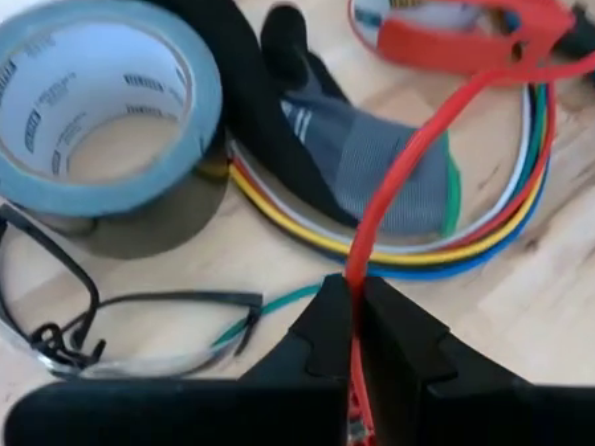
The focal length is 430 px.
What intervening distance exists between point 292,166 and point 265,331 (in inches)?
3.45

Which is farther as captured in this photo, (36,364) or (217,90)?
(36,364)

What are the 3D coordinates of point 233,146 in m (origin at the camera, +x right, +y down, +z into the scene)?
(-0.036, -0.044, 0.244)

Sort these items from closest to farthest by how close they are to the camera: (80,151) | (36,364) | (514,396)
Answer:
1. (514,396)
2. (36,364)
3. (80,151)

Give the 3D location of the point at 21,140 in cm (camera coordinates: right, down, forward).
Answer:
(-12.2, -3.6, 19.0)

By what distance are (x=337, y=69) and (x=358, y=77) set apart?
1.5 cm

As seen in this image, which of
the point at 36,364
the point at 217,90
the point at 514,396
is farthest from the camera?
the point at 36,364

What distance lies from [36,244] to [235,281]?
10.6cm

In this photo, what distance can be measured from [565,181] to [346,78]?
0.159 metres

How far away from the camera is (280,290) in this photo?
233 mm

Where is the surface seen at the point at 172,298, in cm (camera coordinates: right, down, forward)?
(-6.4, 3.9, 22.1)

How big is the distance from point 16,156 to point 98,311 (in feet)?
0.280

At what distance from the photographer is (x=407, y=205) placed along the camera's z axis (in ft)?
0.733

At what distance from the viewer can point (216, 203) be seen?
233mm

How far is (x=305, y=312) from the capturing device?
0.081 meters

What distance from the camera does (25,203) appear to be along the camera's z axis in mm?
159

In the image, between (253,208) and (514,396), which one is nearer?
(514,396)

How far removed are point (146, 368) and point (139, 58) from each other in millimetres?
152

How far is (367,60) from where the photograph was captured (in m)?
0.289

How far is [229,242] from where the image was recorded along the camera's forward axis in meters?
0.237

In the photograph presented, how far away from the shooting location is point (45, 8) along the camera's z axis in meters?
0.186

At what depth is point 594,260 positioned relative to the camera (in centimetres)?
26.1

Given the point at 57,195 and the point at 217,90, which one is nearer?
the point at 57,195
